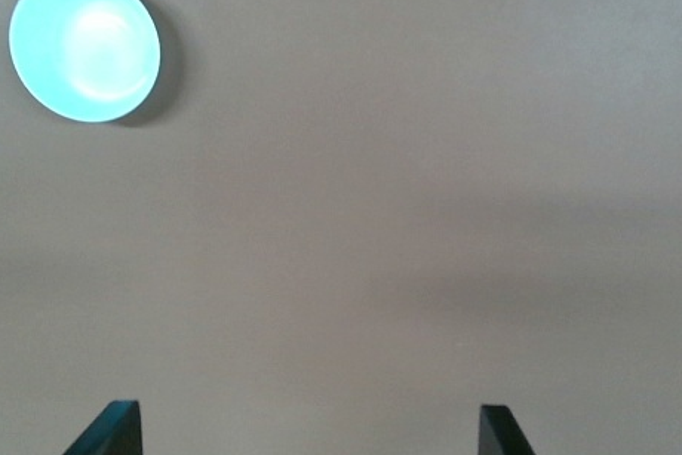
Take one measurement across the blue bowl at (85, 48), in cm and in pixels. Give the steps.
True size: about 12.4 cm
Edges: (9, 45), (160, 45)
Apparent size = 160 - 9 = 151 px
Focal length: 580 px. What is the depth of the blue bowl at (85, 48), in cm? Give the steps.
Distance from the camera = focal length * true size / apparent size = 580 * 12.4 / 151 = 47.6 cm
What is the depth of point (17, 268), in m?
0.55
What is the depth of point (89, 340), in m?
0.58
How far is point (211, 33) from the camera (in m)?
0.52
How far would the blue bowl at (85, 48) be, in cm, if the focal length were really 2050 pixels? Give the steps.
Distance from the camera = focal length * true size / apparent size = 2050 * 12.4 / 151 = 168.3 cm
